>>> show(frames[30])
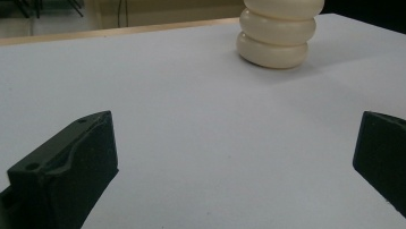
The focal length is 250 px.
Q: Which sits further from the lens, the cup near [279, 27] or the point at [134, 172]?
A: The cup near [279, 27]
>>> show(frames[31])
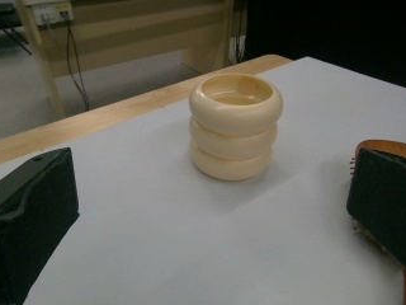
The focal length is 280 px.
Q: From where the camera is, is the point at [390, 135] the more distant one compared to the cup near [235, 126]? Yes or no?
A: Yes
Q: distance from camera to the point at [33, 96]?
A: 1.992 m
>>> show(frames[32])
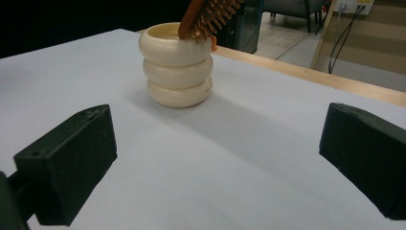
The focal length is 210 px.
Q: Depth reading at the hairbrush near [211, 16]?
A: 0.226 m
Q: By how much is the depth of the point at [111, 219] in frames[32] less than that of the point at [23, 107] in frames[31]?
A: 1.686 m
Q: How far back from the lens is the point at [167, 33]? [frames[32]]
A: 0.311 m
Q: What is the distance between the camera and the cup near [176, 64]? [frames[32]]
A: 0.264 m
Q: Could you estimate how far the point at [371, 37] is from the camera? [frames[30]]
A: 0.496 m
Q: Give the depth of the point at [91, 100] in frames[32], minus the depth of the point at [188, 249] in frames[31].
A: 0.057 m
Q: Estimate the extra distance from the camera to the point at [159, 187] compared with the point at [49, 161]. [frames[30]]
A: 0.110 m
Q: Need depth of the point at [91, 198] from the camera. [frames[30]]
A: 0.078 m
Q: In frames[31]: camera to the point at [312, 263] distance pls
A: 0.258 m
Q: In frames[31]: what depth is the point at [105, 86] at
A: 1.993 m
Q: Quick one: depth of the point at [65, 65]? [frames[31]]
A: 1.396 m
